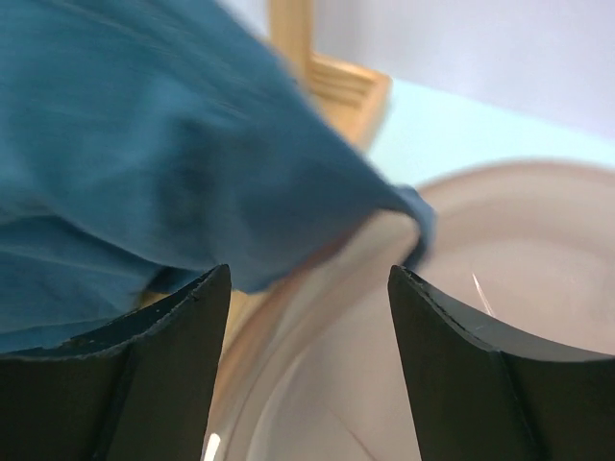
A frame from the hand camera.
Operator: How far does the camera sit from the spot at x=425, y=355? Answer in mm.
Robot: roughly 104 millimetres
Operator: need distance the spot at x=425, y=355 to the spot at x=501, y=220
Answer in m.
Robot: roughly 0.227 metres
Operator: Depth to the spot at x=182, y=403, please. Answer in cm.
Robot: roughly 9.6 centimetres
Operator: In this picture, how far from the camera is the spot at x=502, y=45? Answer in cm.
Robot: roughly 41.2 centimetres
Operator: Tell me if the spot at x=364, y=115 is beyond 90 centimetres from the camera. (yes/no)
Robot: no
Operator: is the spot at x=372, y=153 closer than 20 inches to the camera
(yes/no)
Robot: yes
